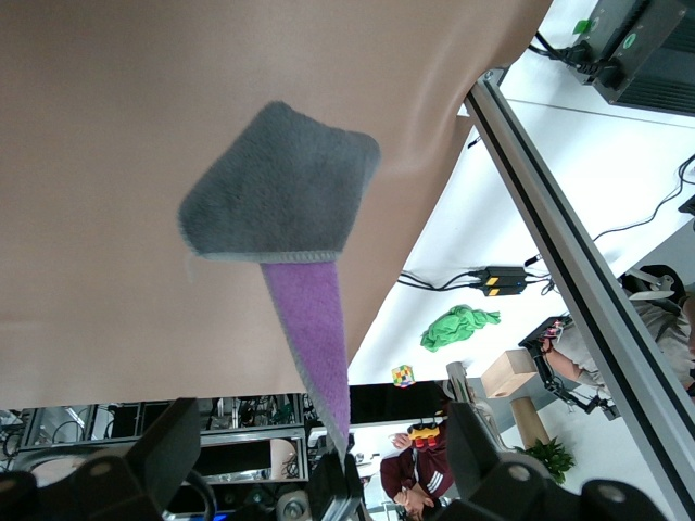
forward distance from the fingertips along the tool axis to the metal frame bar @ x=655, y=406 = 165mm
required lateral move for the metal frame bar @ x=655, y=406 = right
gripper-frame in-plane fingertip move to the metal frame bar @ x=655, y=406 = 254mm right and 66mm down
